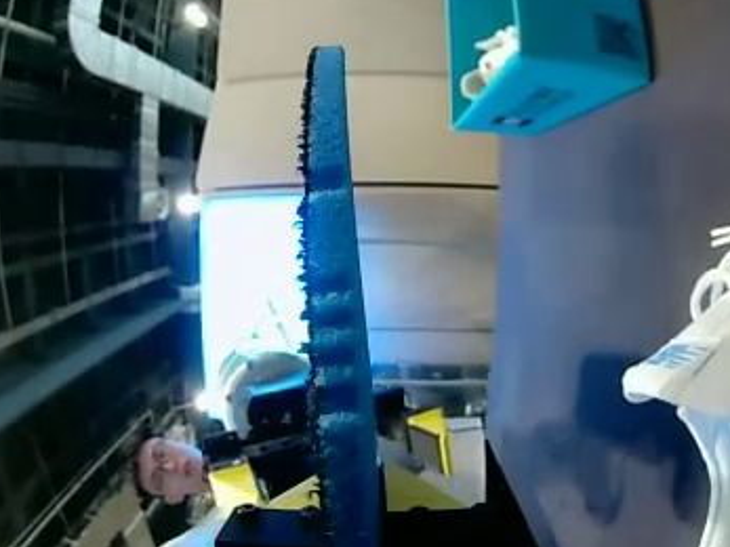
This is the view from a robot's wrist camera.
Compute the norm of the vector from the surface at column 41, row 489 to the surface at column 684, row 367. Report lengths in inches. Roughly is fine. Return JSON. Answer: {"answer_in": 279}
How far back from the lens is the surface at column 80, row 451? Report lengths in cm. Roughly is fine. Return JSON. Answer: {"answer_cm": 526}
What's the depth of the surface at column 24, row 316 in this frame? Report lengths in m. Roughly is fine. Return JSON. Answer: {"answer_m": 4.51}
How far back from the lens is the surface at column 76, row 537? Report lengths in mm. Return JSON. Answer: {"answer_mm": 4958}
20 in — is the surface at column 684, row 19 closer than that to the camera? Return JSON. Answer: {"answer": true}
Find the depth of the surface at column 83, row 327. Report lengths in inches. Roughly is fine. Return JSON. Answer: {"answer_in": 216}
